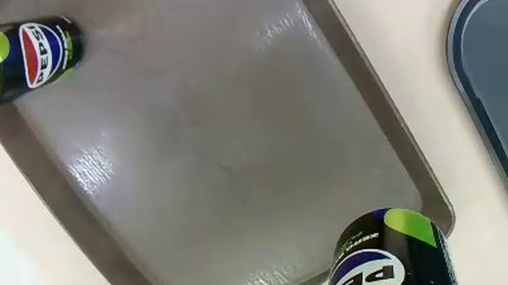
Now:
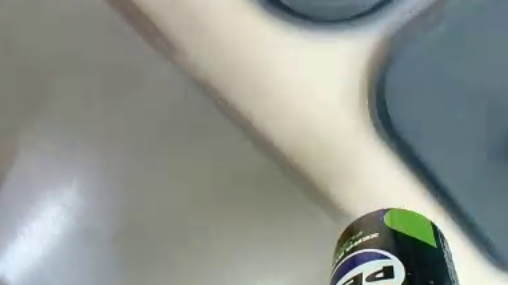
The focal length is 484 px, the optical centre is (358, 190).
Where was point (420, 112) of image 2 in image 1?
[487, 62]
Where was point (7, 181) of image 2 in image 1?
[99, 53]
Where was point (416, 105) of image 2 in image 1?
[485, 56]
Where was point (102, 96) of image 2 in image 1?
out of view
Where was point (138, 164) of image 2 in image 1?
[230, 55]
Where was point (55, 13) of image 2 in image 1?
out of view
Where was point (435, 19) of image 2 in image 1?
out of view
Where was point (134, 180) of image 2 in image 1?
[222, 70]
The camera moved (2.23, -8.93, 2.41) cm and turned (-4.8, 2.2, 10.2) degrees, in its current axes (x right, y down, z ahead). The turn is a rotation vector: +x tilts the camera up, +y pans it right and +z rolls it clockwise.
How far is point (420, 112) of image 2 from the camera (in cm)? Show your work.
Match in image 1: (487, 62)
Lens distortion: too large to triangulate
Estimated depth ≈ 32.2 cm
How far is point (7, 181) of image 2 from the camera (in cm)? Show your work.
Match in image 1: (99, 53)
Lens distortion: too large to triangulate
Estimated depth ≈ 28.0 cm
